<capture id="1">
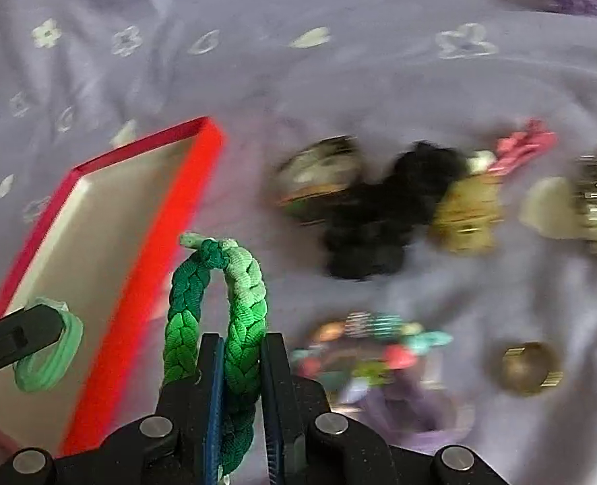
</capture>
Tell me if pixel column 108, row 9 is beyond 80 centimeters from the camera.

no

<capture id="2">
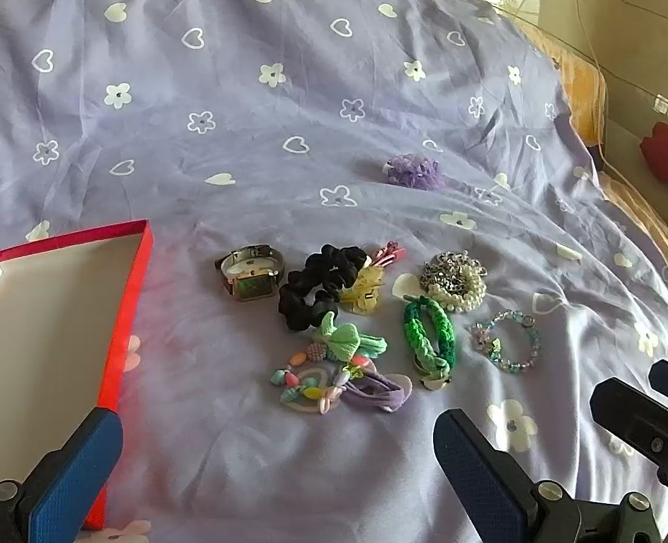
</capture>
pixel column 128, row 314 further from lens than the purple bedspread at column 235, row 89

no

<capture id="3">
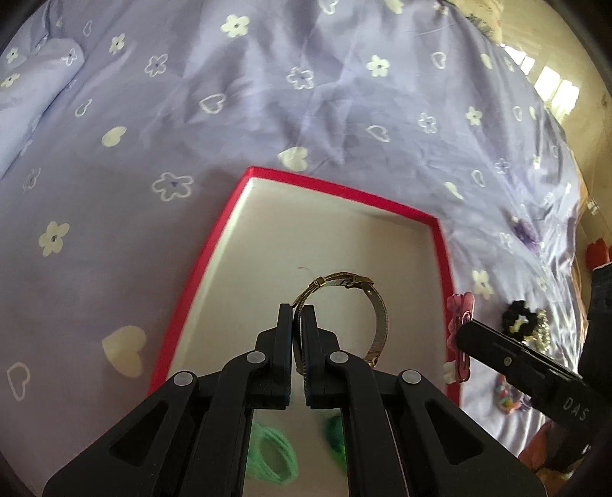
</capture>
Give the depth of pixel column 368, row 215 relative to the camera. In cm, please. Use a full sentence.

Seen from the camera, pixel column 368, row 215 lies at a depth of 23.9 centimeters.

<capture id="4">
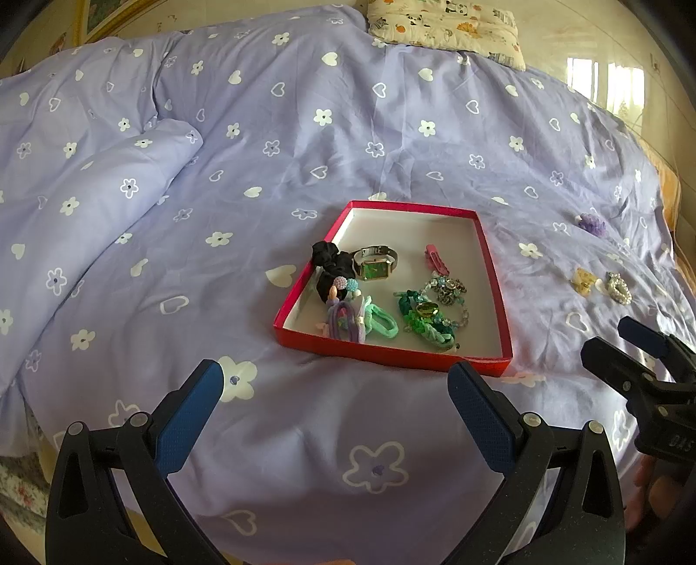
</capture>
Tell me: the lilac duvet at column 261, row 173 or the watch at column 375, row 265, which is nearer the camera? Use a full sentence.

Looking at the lilac duvet at column 261, row 173 and the watch at column 375, row 265, what sits nearer the lens is the watch.

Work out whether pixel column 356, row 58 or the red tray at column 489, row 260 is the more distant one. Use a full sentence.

In this photo, of pixel column 356, row 58 and the red tray at column 489, row 260, the more distant one is pixel column 356, row 58.

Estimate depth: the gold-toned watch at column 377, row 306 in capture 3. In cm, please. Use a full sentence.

The estimated depth of the gold-toned watch at column 377, row 306 in capture 3 from the camera is 12.9 centimeters.

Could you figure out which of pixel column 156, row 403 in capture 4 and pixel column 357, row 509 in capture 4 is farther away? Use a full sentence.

Between pixel column 156, row 403 in capture 4 and pixel column 357, row 509 in capture 4, the object deeper in the scene is pixel column 156, row 403 in capture 4.

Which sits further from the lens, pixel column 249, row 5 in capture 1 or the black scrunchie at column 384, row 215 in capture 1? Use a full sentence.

Of the two, the black scrunchie at column 384, row 215 in capture 1 and pixel column 249, row 5 in capture 1, the farther is pixel column 249, row 5 in capture 1.

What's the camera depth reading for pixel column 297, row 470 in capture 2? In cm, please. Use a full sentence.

Looking through the camera, pixel column 297, row 470 in capture 2 is about 17.9 centimeters away.

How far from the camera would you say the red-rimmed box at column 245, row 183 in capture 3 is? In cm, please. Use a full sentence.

Along the camera's viewing axis, the red-rimmed box at column 245, row 183 in capture 3 is 21.7 centimeters out.

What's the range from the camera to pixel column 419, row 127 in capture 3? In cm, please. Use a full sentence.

Pixel column 419, row 127 in capture 3 has a depth from the camera of 33.9 centimeters.

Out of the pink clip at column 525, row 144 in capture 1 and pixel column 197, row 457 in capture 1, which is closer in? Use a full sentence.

Of the pink clip at column 525, row 144 in capture 1 and pixel column 197, row 457 in capture 1, the one in front from the camera's view is pixel column 197, row 457 in capture 1.

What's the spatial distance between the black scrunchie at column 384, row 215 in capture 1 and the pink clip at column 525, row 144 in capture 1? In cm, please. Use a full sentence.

The estimated distance from the pink clip at column 525, row 144 in capture 1 to the black scrunchie at column 384, row 215 in capture 1 is 9.2 centimeters.

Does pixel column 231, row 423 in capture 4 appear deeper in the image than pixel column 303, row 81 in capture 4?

no

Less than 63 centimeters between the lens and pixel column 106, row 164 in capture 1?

yes

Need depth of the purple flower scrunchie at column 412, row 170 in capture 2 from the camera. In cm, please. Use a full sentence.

The z-distance from the camera to the purple flower scrunchie at column 412, row 170 in capture 2 is 46.8 centimeters.

